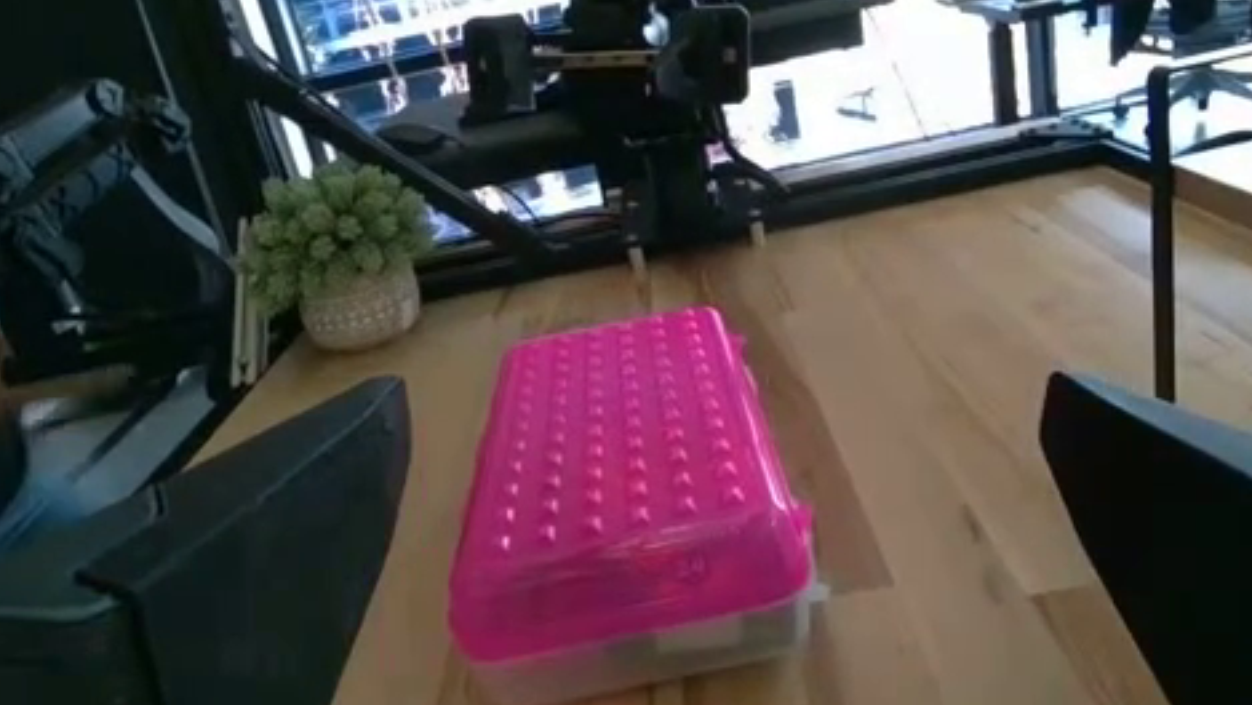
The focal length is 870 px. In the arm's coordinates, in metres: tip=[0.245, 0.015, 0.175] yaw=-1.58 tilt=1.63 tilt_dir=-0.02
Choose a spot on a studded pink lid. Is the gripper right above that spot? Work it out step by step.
Studded pink lid: at (631, 514)
Going straight down, the gripper lands: below the picture
Offset right in the picture ≈ -0.042 m
Offset up in the picture ≈ 0.162 m
Picture right, in the arm's axes = (cos(yaw), sin(yaw)) = (cos(-1.58), sin(-1.58)) = (-0.009, -1.000)
Picture up, in the arm's axes = (-sin(yaw), cos(yaw)) = (1.000, -0.009)
Move = offset right · picture right + offset up · picture up = -0.042 · (-0.009, -1.000) + 0.162 · (1.000, -0.009) = (0.162, 0.041) m
Goal = tip + move = (0.245, 0.015) + (0.162, 0.041) = (0.407, 0.056) m
Distance to move = √(0.162² + 0.041²) = 0.167 m
Lined up (within 0.02 m)? 0.167 ≥ 0.02, so no
